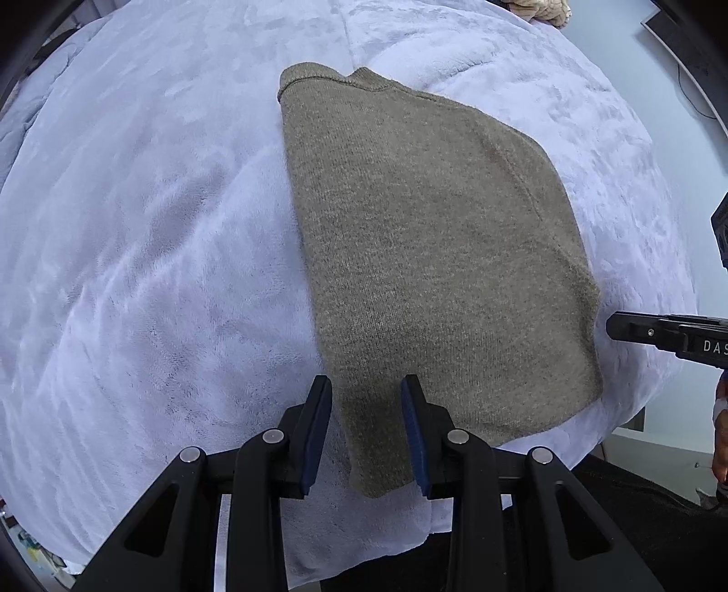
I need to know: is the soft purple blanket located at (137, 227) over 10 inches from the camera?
no
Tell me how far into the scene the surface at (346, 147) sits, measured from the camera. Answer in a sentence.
From the lens, the surface at (346, 147) is about 5.8 inches away.
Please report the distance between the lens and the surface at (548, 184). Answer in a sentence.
The surface at (548, 184) appears at a camera distance of 7.3 inches.
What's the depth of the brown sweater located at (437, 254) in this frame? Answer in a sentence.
The brown sweater located at (437, 254) has a depth from the camera of 5.9 inches.
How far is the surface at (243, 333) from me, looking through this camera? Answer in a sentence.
The image puts the surface at (243, 333) at a depth of 6.2 inches.
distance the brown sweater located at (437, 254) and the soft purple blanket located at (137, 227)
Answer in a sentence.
Measured in 3D, the distance from the brown sweater located at (437, 254) to the soft purple blanket located at (137, 227) is 8.6 inches.
